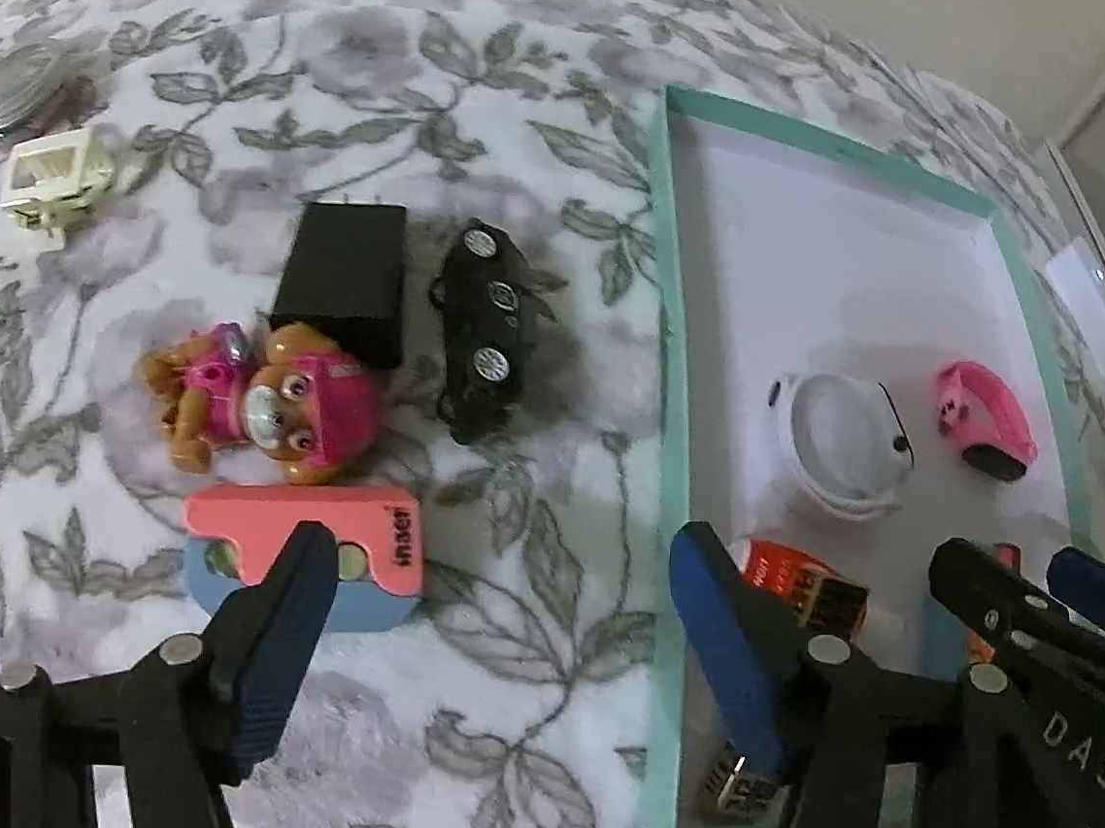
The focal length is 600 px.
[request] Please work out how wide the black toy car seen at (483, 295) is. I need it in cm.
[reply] About 2.9 cm.
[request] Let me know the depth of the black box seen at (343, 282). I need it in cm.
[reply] About 17.9 cm.
